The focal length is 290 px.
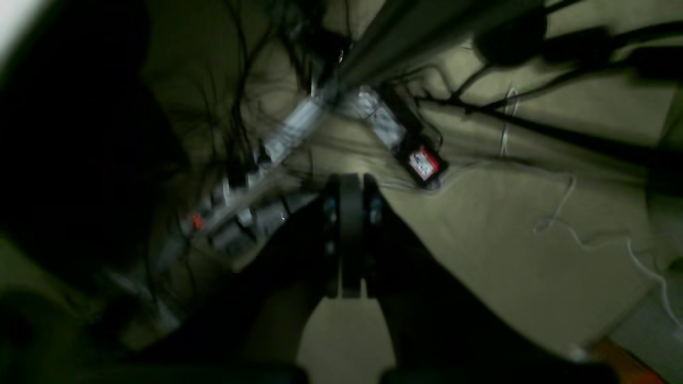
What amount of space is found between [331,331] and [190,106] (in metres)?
0.771

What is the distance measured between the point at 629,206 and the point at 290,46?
1.279 metres

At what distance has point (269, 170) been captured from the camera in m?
0.714

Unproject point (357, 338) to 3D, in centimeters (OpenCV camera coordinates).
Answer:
(3.5, 47.3, 95.5)

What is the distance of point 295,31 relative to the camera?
713 millimetres

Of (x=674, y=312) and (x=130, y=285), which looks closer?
(x=130, y=285)

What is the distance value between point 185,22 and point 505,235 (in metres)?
1.114

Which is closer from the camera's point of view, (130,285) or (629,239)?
(130,285)

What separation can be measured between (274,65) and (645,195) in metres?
1.343

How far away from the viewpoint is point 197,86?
0.714m

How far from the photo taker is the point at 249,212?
0.767m

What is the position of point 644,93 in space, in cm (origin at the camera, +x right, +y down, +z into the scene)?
(98.0, -33.5, 93.7)

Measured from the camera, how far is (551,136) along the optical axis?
3.034 feet

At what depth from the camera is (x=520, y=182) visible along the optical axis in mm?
948

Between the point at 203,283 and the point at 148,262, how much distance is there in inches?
5.90

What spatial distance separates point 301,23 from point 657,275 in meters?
1.603

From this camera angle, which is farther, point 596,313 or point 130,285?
point 596,313

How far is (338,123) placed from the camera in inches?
31.62

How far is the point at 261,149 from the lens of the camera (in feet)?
2.340

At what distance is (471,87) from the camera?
86.3 cm

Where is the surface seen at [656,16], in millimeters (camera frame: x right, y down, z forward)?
(969, -561, 879)
